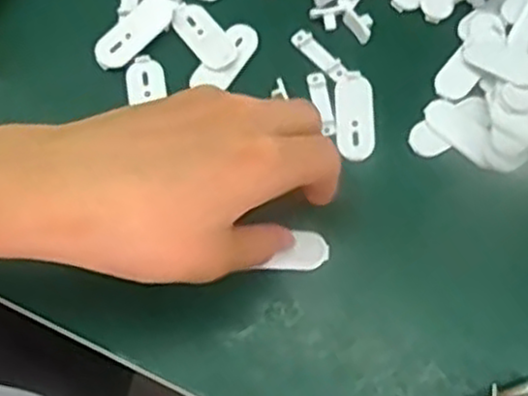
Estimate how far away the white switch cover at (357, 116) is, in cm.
39.0
